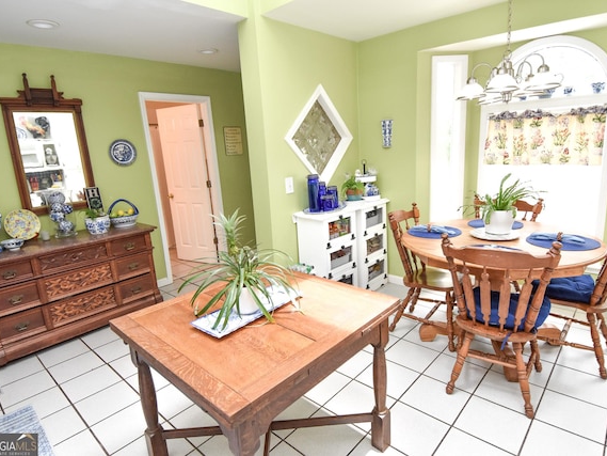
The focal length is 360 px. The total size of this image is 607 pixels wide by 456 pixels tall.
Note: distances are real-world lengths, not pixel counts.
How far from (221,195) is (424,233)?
273 cm

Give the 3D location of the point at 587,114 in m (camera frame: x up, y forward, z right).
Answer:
(0.92, 2.84, 2.30)

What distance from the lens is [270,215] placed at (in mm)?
2968

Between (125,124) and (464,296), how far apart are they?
3.48 metres

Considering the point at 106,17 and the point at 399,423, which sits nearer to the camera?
the point at 399,423

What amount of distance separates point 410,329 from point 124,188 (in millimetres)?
3085

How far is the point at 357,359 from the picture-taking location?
98.2 inches

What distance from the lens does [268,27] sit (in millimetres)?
2720

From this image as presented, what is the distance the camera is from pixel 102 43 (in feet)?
10.1

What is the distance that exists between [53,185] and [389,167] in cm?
315

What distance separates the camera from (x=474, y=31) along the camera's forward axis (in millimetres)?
2881

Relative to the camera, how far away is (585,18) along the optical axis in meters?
2.48

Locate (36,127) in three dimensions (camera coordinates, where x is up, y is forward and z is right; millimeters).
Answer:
(861, 3118, -2286)

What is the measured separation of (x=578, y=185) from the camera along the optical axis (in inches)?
118

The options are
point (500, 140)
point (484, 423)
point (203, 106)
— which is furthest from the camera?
point (203, 106)

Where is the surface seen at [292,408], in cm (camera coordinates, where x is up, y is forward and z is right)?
(-104, 206, -6)

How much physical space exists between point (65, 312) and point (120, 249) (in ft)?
2.07

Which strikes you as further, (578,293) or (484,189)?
(484,189)

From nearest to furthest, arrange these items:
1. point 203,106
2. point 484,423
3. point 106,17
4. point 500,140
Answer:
point 484,423
point 106,17
point 500,140
point 203,106

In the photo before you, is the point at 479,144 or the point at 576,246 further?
the point at 479,144

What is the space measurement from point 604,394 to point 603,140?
1960mm

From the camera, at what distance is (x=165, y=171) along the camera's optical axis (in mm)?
4940

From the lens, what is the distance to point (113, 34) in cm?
289
